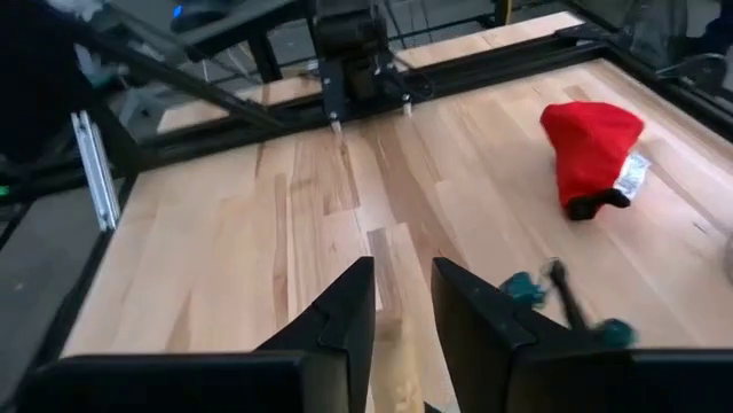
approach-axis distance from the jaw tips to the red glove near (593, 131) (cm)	26
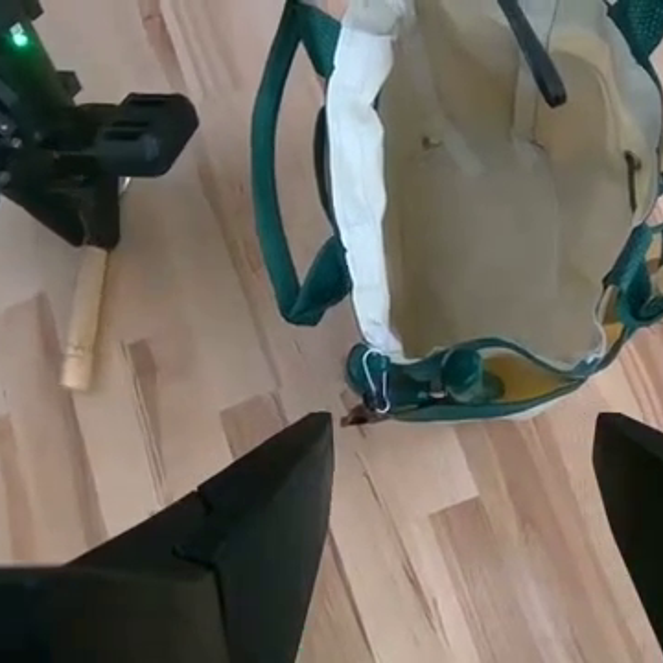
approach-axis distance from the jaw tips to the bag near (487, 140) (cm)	30
